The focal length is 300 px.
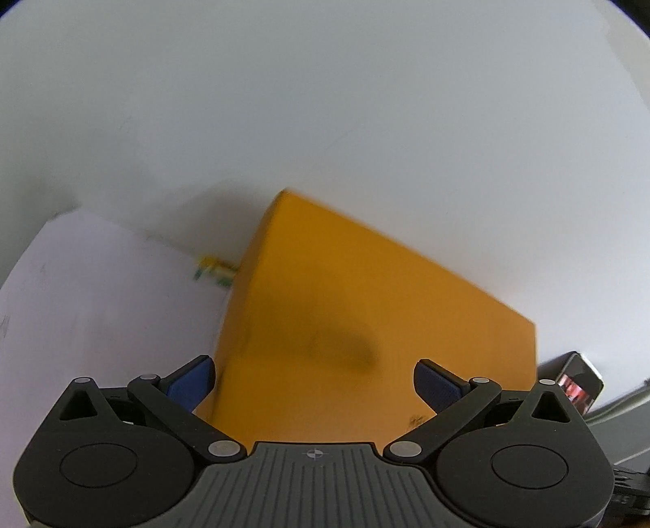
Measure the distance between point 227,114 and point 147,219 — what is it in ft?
0.54

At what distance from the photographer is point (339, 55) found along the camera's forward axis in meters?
0.18

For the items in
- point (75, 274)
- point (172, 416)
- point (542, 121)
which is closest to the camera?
point (172, 416)

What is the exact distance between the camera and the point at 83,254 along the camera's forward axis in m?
0.27

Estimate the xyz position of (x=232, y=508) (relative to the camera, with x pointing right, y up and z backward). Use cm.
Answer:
(-1.5, -4.0, -4.0)

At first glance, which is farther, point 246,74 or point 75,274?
point 75,274

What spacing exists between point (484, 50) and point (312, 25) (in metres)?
0.13

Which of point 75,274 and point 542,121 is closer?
point 542,121

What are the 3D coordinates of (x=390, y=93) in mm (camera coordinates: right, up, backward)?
(52, 140, -195)

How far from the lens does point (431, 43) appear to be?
0.16 meters

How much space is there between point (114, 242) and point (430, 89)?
0.36 metres

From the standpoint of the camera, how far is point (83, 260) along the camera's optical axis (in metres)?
0.27

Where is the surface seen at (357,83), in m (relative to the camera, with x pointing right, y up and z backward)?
(0.027, 0.146, -0.193)

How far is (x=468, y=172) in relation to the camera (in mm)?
233

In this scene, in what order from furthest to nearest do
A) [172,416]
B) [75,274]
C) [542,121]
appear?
[75,274], [542,121], [172,416]

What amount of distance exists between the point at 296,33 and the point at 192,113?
4.43 inches

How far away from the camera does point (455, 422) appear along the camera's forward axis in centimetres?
6.7

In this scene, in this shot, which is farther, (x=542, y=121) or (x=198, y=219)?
(x=198, y=219)

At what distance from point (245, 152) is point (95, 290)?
0.716ft

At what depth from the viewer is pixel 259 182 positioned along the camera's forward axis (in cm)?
26.6

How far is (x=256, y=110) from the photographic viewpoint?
0.707 ft

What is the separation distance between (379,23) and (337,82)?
5.9 centimetres

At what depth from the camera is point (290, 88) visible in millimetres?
200
